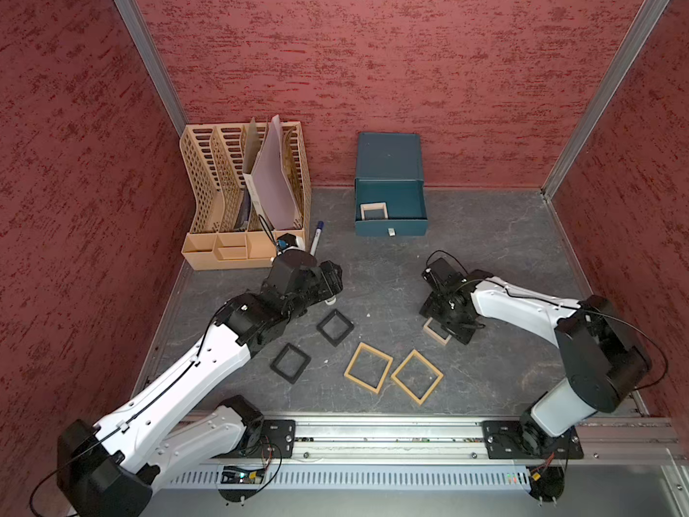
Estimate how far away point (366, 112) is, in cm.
103.4
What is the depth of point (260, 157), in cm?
88.0
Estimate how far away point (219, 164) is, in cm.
103.5
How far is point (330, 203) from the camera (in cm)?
120.1
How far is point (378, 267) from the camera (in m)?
1.031
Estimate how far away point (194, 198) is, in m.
1.049
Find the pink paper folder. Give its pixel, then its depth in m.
(273, 174), 0.854 m
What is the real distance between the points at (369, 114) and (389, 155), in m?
0.137
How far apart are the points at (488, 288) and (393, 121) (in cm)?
61.8
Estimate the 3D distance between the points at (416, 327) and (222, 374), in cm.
55.2
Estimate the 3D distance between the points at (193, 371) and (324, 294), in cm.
26.6
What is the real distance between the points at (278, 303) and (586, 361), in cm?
43.7
